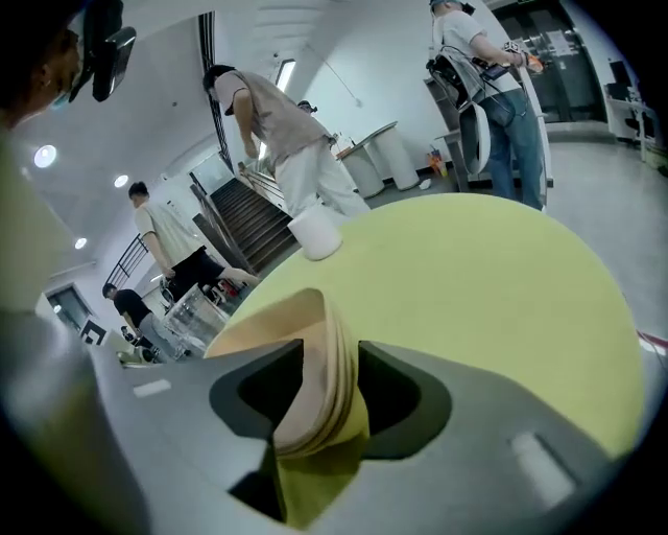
Pixel (255, 237) sits 276.4 centimetres from the camera.
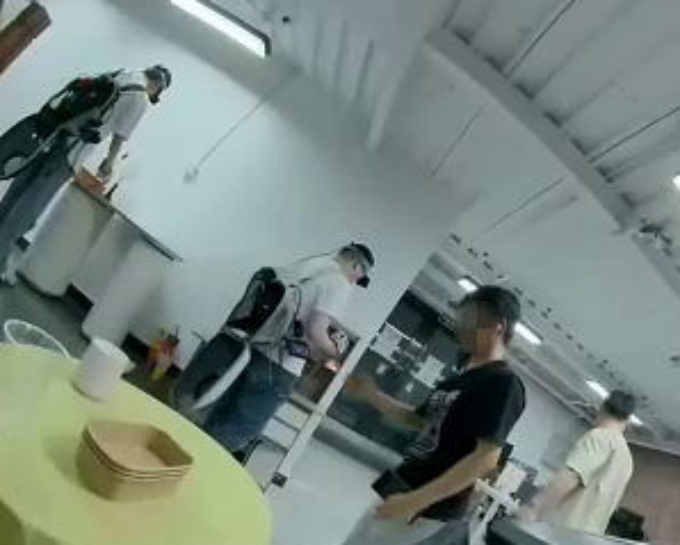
Pixel (432, 270) sits 409.4 centimetres from the camera.
